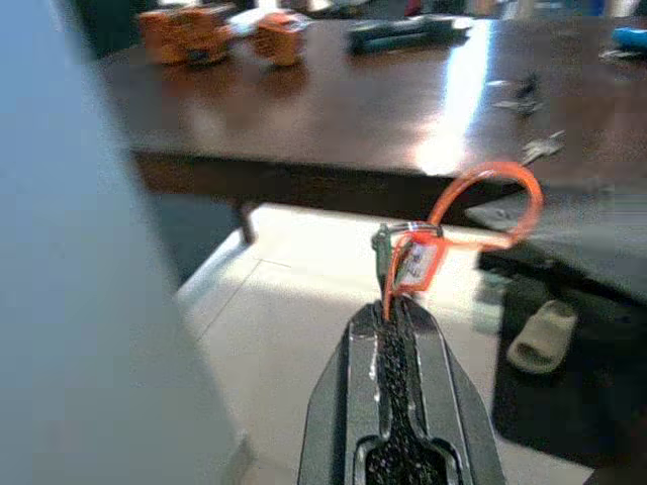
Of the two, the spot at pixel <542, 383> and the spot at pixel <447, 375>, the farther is the spot at pixel <542, 383>.
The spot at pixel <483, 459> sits 0.066 m from the camera.
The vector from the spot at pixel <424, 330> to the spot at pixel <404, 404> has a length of 0.022 m.
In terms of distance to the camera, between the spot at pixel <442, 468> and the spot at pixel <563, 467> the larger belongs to the spot at pixel <563, 467>.
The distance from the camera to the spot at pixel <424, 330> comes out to 0.092 m.
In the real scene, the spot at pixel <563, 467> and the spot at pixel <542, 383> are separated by 0.177 m, point to point.
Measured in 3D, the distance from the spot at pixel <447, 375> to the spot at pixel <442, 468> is 0.018 m.
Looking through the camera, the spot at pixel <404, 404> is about 0.075 m away.
